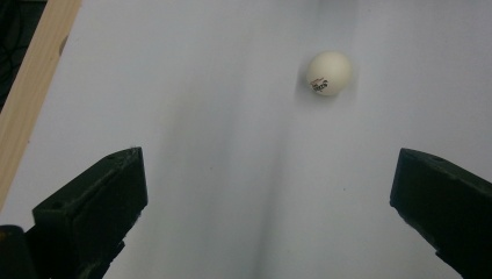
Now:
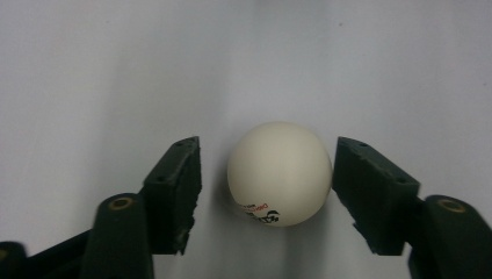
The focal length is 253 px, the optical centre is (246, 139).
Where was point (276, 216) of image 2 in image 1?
[326, 83]
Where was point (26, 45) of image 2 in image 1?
[203, 20]
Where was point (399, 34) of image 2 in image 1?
[402, 15]
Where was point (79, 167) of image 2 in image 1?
[232, 76]
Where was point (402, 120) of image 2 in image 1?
[395, 58]
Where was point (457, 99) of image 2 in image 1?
[429, 49]
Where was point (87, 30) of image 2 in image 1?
[233, 13]
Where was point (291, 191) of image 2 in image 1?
[333, 73]
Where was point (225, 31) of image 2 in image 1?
[306, 13]
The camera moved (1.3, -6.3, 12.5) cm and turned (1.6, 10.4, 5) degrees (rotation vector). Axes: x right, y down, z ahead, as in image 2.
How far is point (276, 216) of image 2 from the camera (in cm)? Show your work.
In image 1: (326, 83)
Lens distortion: small
Corrected for the turn = (326, 83) rotated by (-1.6, -10.4, -5) degrees = (273, 88)
Disparity in y = 88 - 216 = -128 px
Pixels from centre = 88 - 139 = -51 px
Depth = (focal length · move down - pixels from centre · move ahead) / disparity = (253 · (-6.3) - (-51) · 12.5) / (-128) = (-1593.9 - (-637.5)) / (-128) = -956.4 / (-128) = 7.5 cm
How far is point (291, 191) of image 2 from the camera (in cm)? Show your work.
In image 1: (333, 73)
Lens distortion: small
Corrected for the turn = (333, 73) rotated by (-1.6, -10.4, -5) degrees = (278, 78)
Disparity in y = 78 - 191 = -113 px
Pixels from centre = 78 - 139 = -61 px
Depth = (focal length · move down - pixels from centre · move ahead) / disparity = (253 · (-6.3) - (-61) · 12.5) / (-113) = (-1593.9 - (-762.5)) / (-113) = -831.4 / (-113) = 7.4 cm
